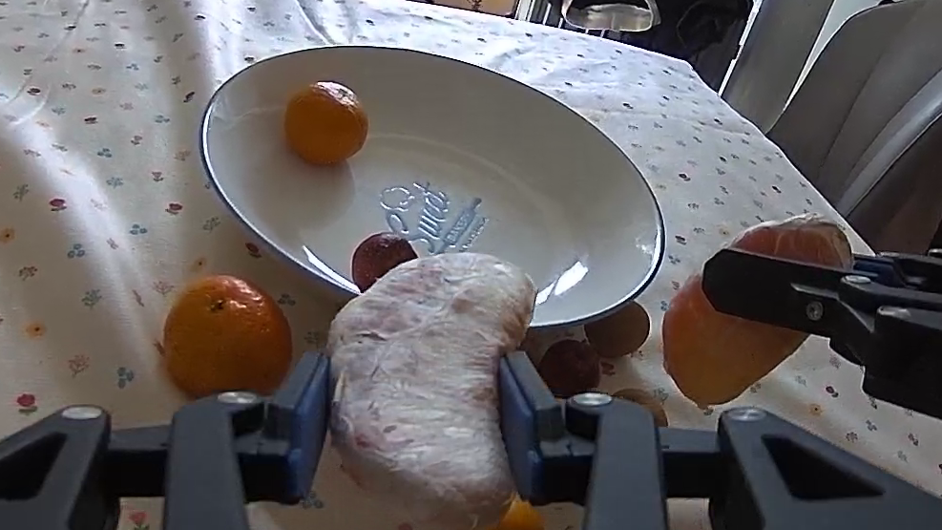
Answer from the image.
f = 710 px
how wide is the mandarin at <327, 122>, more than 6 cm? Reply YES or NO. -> NO.
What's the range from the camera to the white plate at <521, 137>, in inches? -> 14.9
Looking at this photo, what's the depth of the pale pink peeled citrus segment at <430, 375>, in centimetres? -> 13.2
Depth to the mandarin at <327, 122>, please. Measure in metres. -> 0.326
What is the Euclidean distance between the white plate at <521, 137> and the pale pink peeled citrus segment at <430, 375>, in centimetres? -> 26.1
